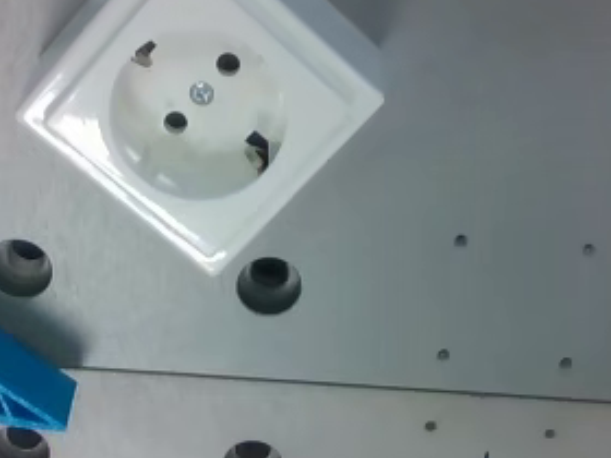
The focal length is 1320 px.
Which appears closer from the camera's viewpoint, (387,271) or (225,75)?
(225,75)

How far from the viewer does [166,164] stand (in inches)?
12.47

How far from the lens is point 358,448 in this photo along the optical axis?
40.2 cm

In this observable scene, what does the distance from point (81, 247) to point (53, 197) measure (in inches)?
0.62

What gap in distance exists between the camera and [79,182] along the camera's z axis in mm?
365

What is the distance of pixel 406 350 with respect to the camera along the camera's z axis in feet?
1.275

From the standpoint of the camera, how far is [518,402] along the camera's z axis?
0.399 metres

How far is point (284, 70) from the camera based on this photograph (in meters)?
0.301

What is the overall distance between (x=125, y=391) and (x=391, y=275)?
0.082 m

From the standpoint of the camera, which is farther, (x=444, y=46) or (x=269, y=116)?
(x=444, y=46)

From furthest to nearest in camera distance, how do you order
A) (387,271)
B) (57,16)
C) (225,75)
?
1. (387,271)
2. (57,16)
3. (225,75)

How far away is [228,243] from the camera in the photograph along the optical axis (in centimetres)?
31.9

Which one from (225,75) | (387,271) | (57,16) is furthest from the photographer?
(387,271)

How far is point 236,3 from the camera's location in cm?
29.6

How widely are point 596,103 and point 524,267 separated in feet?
0.158

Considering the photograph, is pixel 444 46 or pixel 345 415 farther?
pixel 345 415

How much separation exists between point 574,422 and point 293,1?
16.2 centimetres

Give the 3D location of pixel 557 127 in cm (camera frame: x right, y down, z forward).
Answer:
(6.5, -2.6, 36.4)

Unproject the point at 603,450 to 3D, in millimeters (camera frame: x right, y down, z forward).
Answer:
(88, 65, 408)

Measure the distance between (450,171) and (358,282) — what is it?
0.130ft

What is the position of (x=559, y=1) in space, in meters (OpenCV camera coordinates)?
(0.062, -0.055, 0.350)

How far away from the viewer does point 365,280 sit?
379mm

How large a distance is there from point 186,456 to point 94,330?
0.159 feet
